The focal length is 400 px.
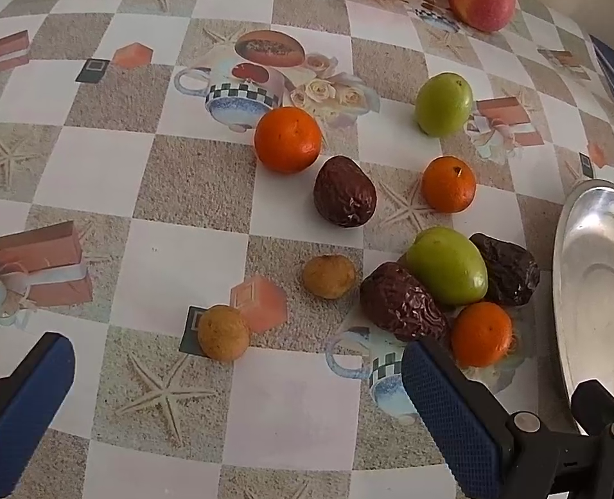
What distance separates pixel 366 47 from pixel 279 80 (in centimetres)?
8.9

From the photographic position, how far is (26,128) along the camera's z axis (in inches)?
8.20

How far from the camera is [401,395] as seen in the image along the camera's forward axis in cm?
20.2

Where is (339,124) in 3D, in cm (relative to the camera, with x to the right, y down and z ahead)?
(2.4, -8.5, 26.2)

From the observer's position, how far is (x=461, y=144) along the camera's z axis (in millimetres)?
282

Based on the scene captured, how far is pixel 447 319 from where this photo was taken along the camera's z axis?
0.704ft

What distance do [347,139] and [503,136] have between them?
146 mm

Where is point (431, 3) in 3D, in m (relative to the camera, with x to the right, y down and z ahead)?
(0.152, -0.265, 0.364)

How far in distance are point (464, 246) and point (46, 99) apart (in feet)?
0.944

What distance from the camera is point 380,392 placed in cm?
20.0

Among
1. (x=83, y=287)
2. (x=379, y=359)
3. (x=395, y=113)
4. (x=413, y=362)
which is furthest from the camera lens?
(x=395, y=113)

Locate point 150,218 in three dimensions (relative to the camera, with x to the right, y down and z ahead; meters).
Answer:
(-0.087, -0.017, 0.207)

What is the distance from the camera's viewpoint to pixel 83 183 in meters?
0.205

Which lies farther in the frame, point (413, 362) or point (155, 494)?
point (155, 494)

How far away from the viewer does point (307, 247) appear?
22.3 centimetres

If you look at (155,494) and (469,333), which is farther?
(469,333)

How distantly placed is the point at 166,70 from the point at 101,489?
26.7 cm

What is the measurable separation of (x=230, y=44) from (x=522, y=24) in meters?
0.398

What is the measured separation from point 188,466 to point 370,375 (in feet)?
0.341

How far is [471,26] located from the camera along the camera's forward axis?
0.356 metres

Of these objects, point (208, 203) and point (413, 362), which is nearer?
point (413, 362)

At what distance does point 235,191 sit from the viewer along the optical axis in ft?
0.739

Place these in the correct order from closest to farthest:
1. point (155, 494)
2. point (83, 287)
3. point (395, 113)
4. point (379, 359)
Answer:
point (155, 494)
point (83, 287)
point (379, 359)
point (395, 113)
